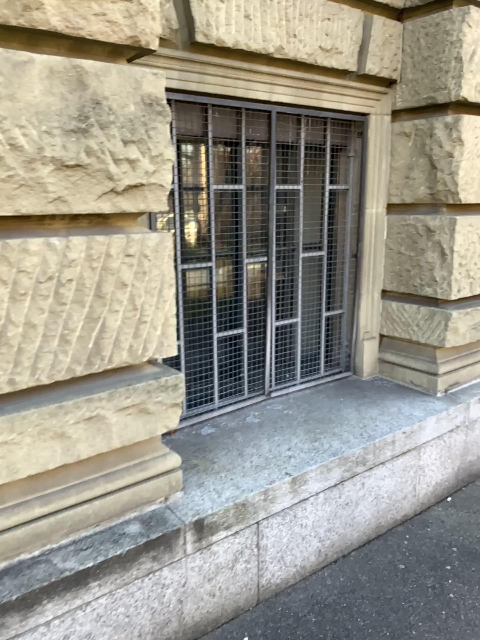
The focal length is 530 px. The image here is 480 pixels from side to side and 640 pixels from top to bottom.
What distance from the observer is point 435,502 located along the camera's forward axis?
292 cm

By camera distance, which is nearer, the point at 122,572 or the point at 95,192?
the point at 95,192

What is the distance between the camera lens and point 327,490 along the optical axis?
2340 mm

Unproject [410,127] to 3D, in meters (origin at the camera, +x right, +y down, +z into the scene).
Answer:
(0.94, -1.02, 2.94)

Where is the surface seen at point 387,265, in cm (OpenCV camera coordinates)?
(88, -29, 319)

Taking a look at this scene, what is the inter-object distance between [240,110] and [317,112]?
462 mm

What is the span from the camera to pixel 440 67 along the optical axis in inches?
107

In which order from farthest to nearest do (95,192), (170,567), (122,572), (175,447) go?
(175,447) → (170,567) → (122,572) → (95,192)

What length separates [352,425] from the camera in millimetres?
2658

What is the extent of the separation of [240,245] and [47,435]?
1.43 meters

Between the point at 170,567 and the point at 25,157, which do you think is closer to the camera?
the point at 25,157

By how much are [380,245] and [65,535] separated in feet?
7.46

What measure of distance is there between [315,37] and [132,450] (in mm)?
2039

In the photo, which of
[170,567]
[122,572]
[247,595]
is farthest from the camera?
[247,595]

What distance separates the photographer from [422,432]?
8.82 ft

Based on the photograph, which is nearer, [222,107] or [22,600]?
[22,600]

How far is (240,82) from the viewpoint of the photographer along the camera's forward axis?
2436mm

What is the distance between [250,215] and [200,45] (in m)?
0.84

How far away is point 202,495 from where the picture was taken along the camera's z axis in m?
2.02

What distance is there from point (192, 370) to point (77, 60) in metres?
1.48

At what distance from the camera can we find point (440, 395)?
9.93 feet

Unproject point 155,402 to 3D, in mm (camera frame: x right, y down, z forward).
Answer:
(-290, 310, 1850)

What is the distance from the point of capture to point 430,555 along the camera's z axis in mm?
2482
